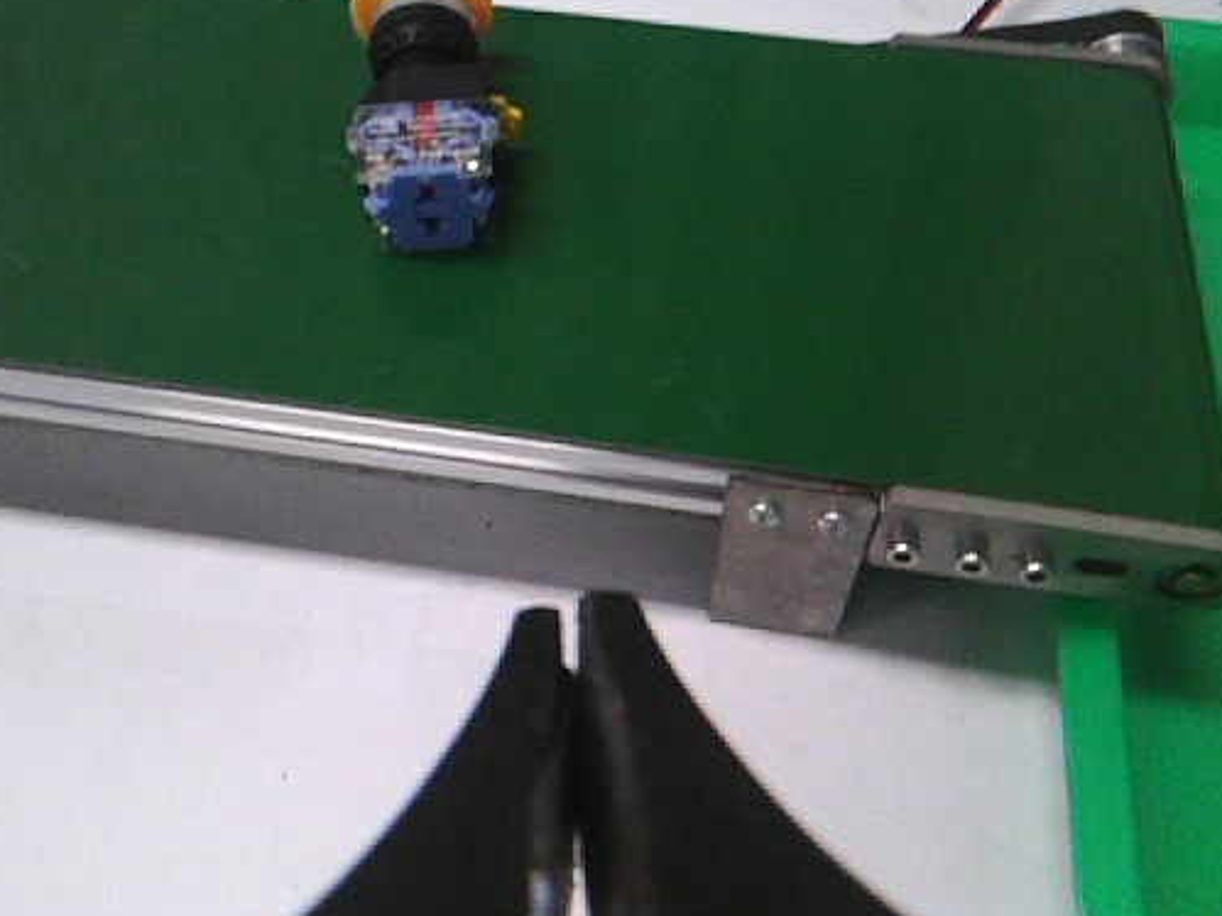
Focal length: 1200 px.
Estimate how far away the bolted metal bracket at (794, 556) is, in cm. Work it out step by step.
True span ~ 3.4 cm
Opposite edges: (719, 545), (860, 566)
Apparent span = sqrt((860 - 719)**2 + (566 - 545)**2) = 143 px
Depth = focal length * true span / apparent span = 1200 * 3.4 / 143 = 28.5 cm
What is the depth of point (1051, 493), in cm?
26.5
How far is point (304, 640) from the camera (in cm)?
32.9
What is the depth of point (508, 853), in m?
0.07
